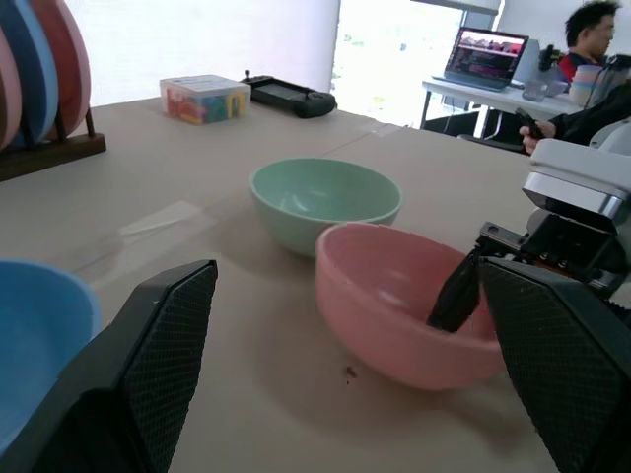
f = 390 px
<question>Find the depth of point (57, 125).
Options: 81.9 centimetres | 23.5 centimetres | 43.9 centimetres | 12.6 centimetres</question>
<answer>43.9 centimetres</answer>
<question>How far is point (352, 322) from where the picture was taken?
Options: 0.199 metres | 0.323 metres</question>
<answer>0.199 metres</answer>
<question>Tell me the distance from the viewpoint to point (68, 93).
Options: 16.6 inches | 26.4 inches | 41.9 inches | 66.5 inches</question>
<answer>16.6 inches</answer>
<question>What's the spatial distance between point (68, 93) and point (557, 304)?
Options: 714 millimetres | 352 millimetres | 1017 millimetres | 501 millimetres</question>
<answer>501 millimetres</answer>
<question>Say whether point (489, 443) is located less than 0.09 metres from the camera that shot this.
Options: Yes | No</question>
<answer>No</answer>
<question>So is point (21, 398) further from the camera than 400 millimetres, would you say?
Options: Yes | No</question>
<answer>No</answer>
